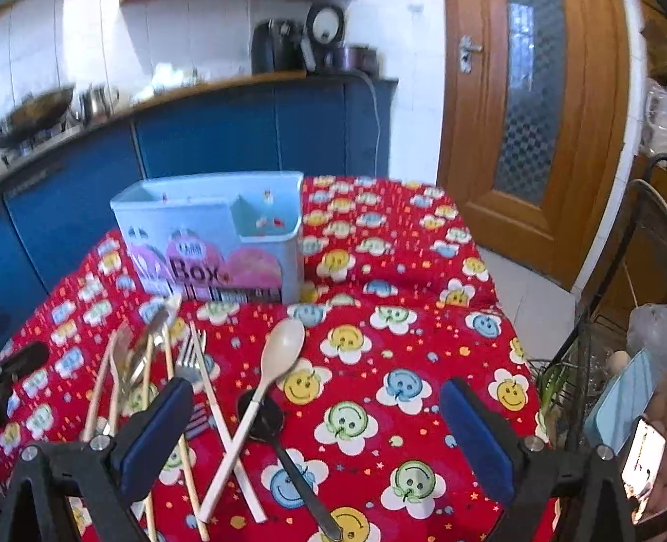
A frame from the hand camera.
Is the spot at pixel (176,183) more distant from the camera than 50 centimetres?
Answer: No.
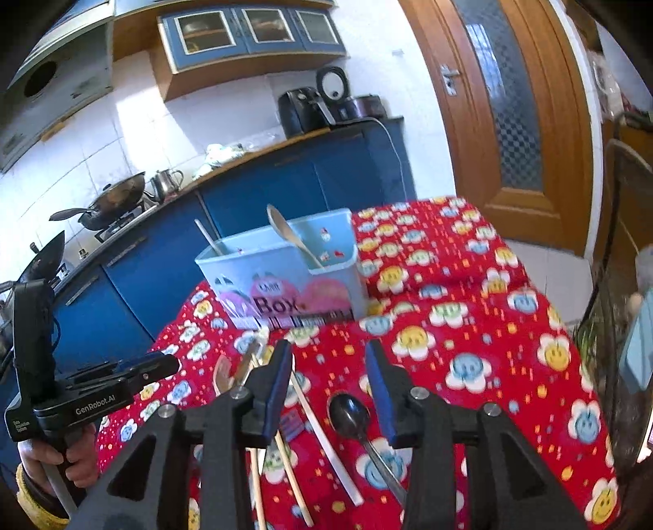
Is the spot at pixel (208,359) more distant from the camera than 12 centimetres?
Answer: Yes.
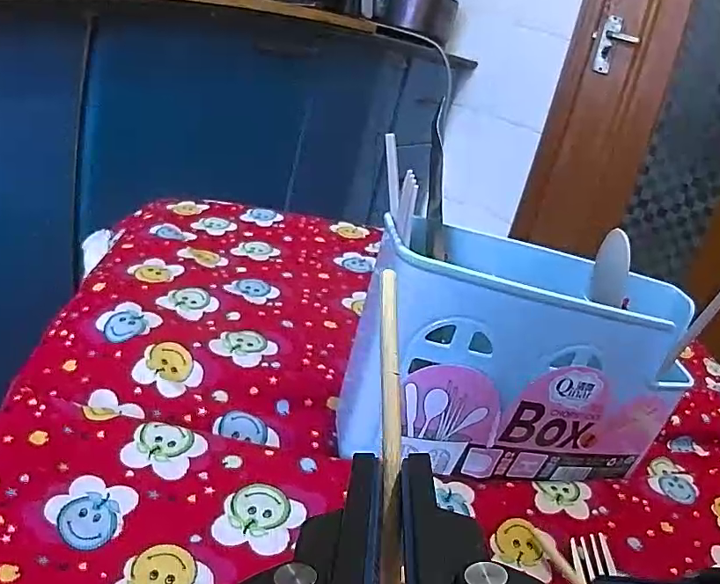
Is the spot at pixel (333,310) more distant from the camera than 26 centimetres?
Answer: Yes.
